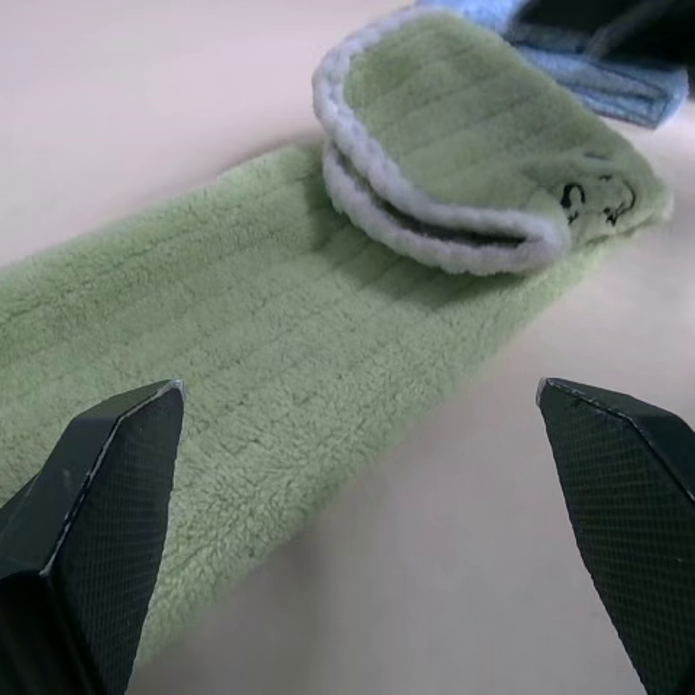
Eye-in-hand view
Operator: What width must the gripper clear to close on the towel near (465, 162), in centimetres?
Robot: 10.8 cm
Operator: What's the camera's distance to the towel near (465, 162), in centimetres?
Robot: 19.1 cm
